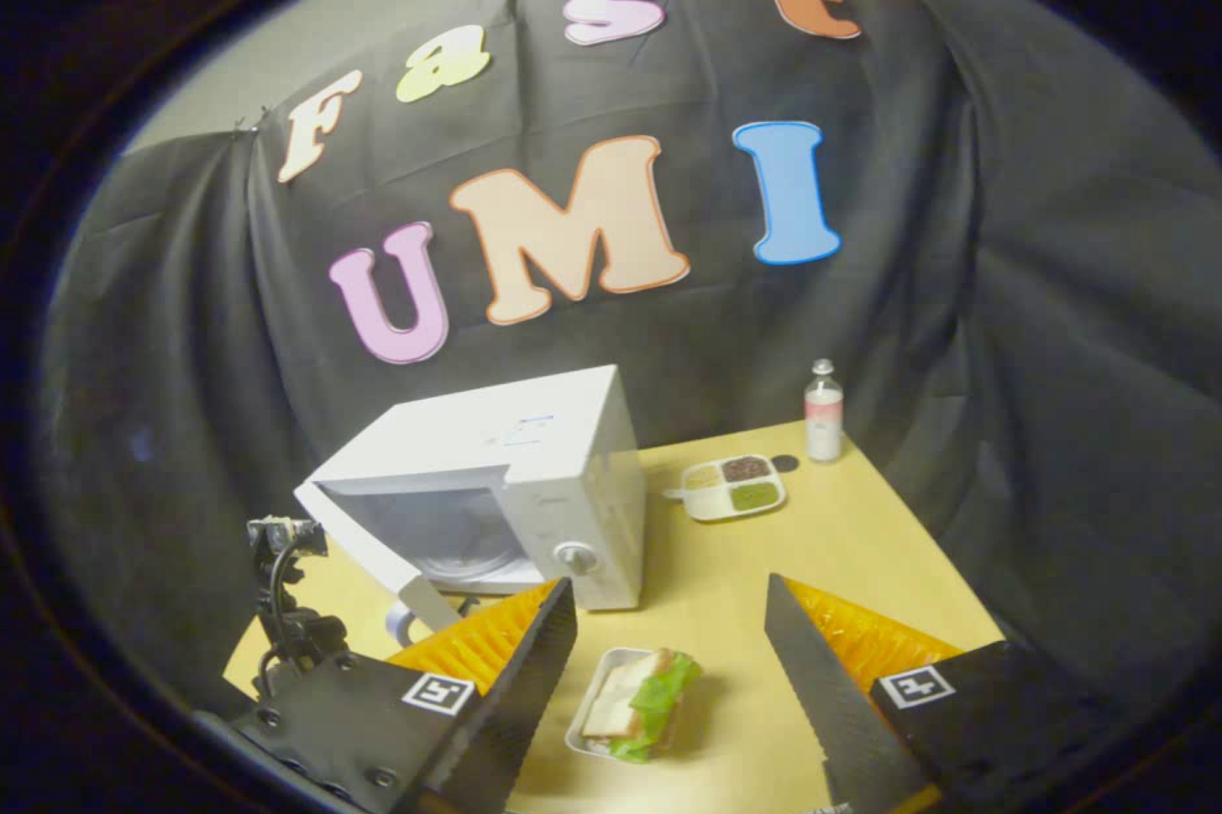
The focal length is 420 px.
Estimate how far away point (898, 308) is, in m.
0.704
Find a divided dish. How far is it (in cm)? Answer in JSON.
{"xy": [730, 488], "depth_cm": 65.2}
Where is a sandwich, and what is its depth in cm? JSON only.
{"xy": [635, 700], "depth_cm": 25.2}
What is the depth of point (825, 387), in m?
0.628
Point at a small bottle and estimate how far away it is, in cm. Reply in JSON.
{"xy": [822, 412], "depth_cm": 63.5}
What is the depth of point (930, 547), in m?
0.447
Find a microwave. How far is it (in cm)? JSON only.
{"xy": [510, 492], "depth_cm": 36.5}
